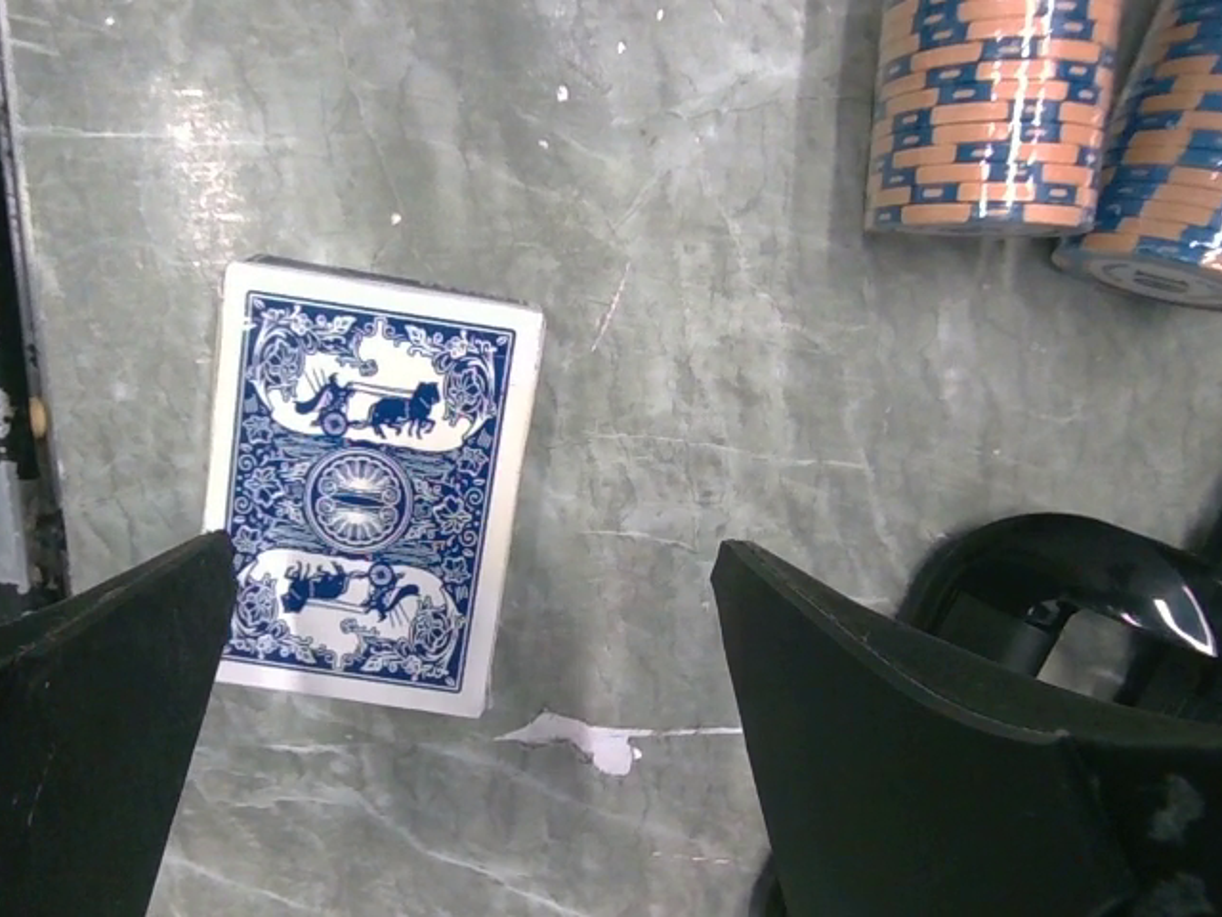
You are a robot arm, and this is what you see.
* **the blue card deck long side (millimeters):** 90
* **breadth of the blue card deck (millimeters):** 64
